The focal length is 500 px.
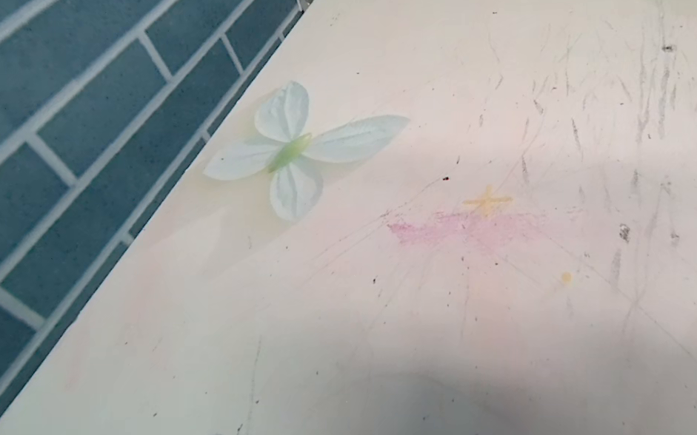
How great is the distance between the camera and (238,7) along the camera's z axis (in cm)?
43.6

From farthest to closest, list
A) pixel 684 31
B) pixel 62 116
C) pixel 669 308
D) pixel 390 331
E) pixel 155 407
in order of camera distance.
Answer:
1. pixel 62 116
2. pixel 684 31
3. pixel 155 407
4. pixel 390 331
5. pixel 669 308

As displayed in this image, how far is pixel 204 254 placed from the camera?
0.28 metres

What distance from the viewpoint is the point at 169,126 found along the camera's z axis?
39.4cm

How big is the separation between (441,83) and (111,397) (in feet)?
0.73

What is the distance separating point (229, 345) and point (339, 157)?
108 mm

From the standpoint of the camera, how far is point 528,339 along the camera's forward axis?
19.3 cm

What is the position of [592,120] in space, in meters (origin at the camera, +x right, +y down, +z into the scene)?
(0.134, -0.048, 0.248)

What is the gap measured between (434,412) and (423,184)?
0.11 m

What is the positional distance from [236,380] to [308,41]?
0.796 ft

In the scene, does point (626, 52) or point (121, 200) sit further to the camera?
point (121, 200)

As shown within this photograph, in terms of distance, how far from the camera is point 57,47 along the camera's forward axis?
0.32m

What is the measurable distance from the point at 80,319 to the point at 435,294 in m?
0.17

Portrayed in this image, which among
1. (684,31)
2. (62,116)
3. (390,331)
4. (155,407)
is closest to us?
(390,331)

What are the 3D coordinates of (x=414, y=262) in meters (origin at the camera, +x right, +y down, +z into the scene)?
(0.033, 0.020, 0.235)

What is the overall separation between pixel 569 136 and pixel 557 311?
98 mm

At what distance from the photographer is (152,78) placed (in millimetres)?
377

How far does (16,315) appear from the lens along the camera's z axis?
1.069ft

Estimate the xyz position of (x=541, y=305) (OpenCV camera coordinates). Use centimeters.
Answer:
(8.1, 3.5, 19.8)

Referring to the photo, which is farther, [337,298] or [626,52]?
[626,52]

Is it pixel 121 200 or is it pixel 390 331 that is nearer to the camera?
pixel 390 331

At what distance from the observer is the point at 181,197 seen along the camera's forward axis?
1.043 feet

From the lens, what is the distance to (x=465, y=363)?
197 mm
